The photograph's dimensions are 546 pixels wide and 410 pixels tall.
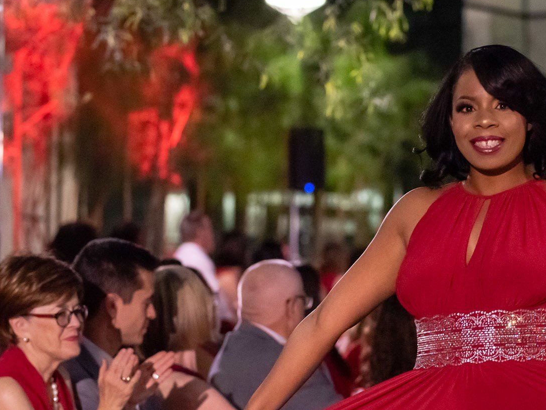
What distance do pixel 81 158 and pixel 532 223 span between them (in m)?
11.5

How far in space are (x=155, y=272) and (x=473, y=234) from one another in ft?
6.80

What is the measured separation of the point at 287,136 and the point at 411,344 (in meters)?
8.06

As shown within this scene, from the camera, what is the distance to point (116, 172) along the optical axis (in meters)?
14.3

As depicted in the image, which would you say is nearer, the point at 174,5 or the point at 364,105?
the point at 174,5

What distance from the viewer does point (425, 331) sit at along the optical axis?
2.76m

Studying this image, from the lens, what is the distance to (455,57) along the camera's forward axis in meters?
15.0

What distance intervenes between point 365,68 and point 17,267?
24.9ft

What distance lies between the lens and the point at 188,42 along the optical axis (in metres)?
14.2

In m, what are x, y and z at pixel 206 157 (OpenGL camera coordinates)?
(-0.89, 0.62, -15.23)

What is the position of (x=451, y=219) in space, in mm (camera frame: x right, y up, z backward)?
(436, -34, -2769)

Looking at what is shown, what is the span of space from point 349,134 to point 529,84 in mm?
12581

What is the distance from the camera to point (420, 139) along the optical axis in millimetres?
3014

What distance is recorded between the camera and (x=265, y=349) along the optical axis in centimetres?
468

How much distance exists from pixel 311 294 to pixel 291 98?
28.9 feet

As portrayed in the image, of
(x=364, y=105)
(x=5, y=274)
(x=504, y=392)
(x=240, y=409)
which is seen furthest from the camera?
(x=364, y=105)

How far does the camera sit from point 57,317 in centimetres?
354

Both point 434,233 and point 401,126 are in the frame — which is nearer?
point 434,233

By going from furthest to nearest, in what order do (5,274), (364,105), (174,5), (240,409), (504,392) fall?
(364,105)
(174,5)
(240,409)
(5,274)
(504,392)

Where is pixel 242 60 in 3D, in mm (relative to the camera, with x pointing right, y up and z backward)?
(-392, 1849, -14716)

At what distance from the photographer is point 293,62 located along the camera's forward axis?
14864 mm

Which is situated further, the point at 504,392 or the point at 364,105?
the point at 364,105

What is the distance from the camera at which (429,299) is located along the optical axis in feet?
8.97
